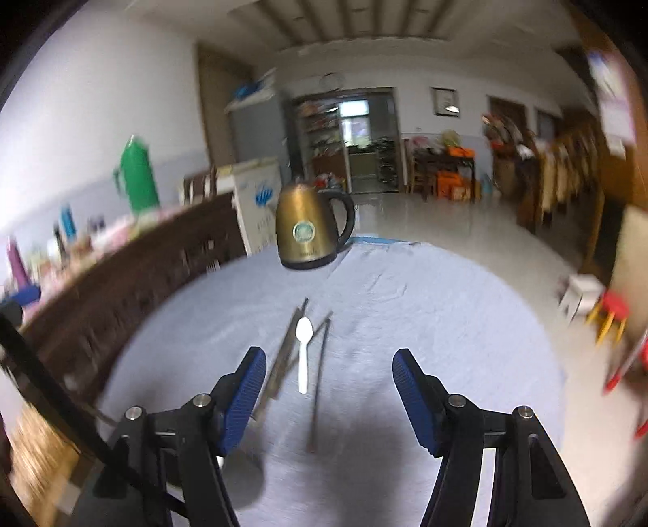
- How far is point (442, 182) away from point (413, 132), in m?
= 1.067
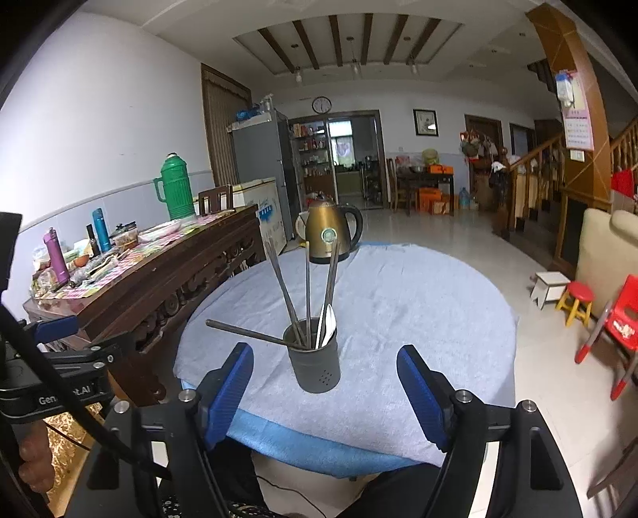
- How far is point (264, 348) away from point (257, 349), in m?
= 0.016
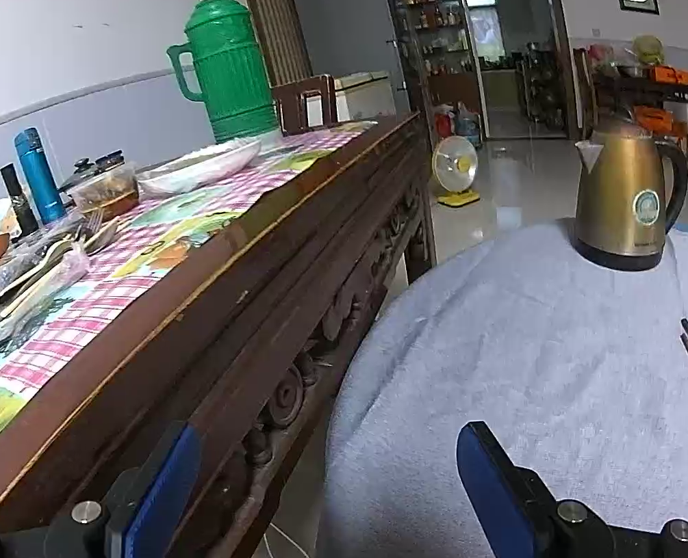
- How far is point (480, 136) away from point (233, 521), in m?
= 4.293
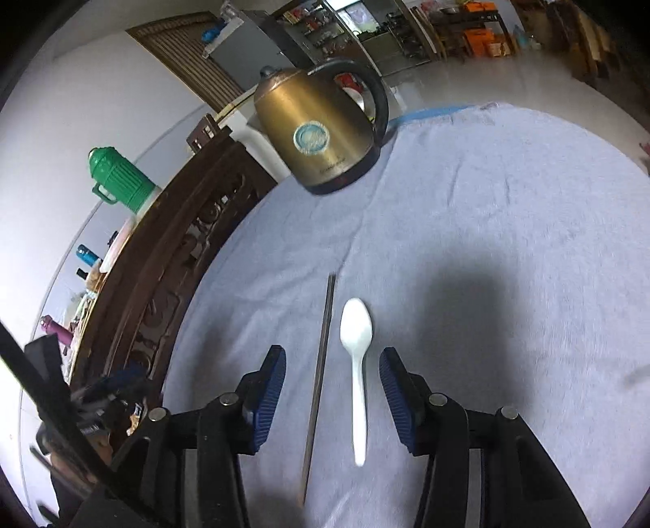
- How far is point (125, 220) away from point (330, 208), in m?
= 1.479
